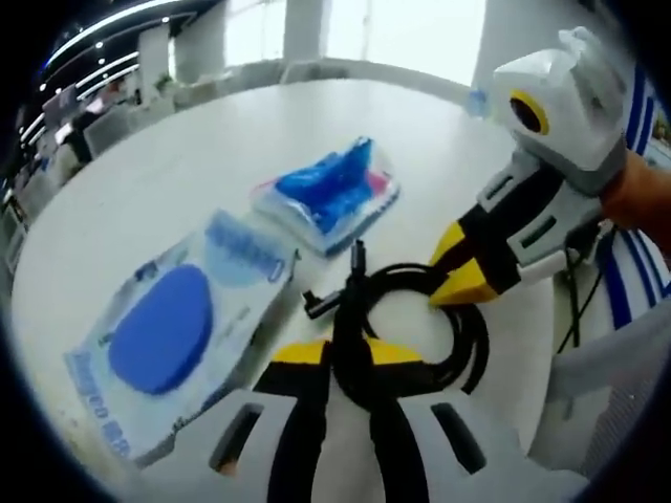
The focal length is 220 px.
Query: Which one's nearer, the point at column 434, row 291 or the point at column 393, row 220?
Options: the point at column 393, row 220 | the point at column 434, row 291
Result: the point at column 434, row 291
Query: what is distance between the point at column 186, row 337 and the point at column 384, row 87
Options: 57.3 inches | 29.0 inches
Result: 57.3 inches
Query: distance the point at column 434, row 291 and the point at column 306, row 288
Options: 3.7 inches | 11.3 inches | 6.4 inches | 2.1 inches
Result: 3.7 inches
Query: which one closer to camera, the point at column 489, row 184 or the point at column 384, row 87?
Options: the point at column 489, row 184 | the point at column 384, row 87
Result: the point at column 489, row 184
